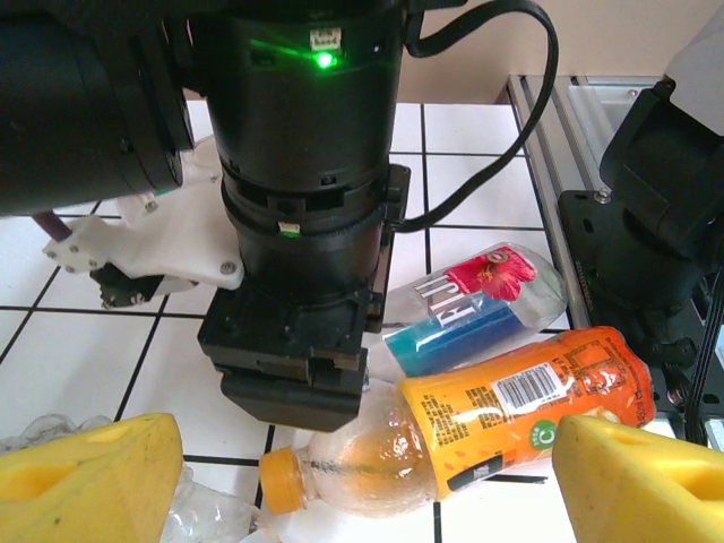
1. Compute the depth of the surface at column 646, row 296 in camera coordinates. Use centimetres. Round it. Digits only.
30
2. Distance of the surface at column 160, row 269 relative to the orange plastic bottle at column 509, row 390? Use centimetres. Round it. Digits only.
17
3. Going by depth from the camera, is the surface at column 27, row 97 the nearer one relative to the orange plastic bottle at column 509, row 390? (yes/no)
yes
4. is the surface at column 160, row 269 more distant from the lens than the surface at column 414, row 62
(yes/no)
no
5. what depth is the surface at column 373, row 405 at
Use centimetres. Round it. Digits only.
23
